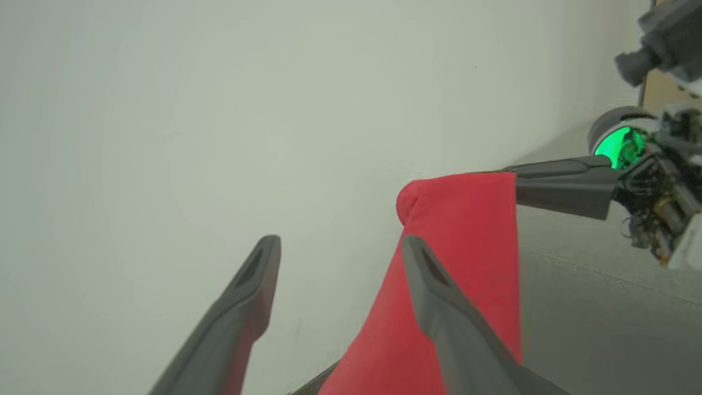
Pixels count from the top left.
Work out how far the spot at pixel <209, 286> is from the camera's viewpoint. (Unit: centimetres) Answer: ~48.8 centimetres
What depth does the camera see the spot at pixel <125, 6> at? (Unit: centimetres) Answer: ~34.4 centimetres
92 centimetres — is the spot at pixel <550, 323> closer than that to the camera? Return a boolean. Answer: True
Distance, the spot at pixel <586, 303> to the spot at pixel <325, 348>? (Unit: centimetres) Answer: ~48.3 centimetres
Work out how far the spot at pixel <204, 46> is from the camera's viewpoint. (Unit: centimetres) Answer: ~40.2 centimetres
